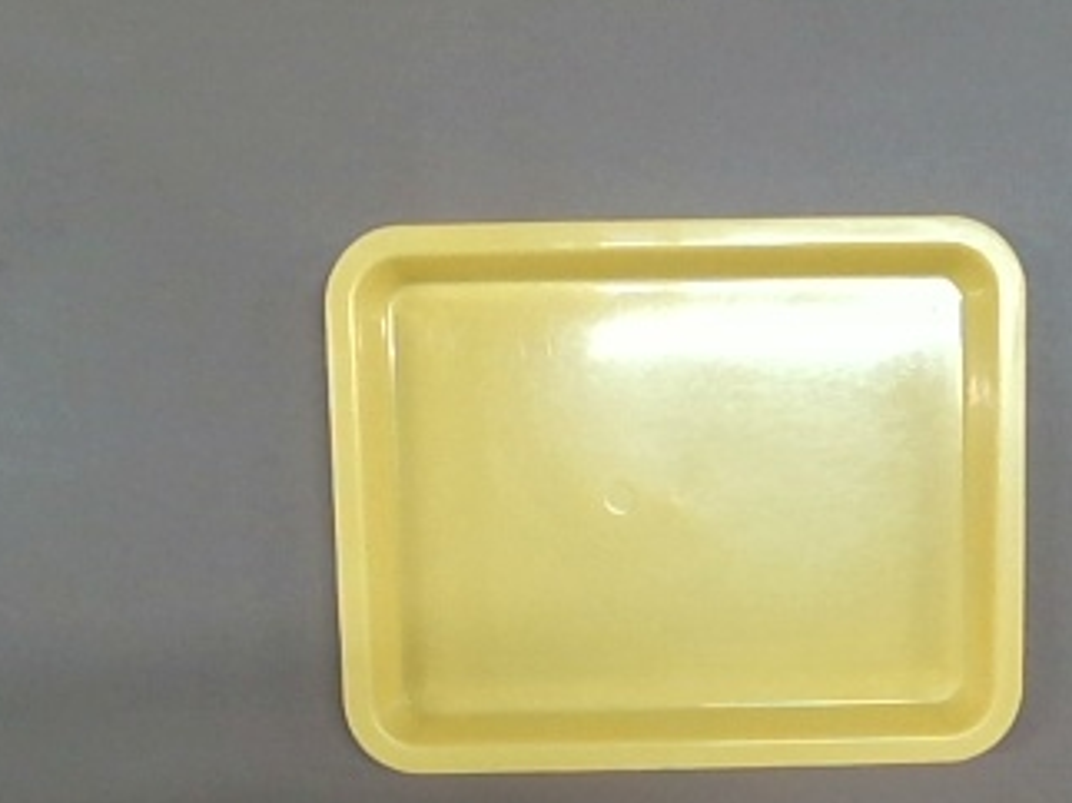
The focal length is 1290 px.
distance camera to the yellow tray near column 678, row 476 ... 0.64 m
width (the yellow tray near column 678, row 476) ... 0.33 m
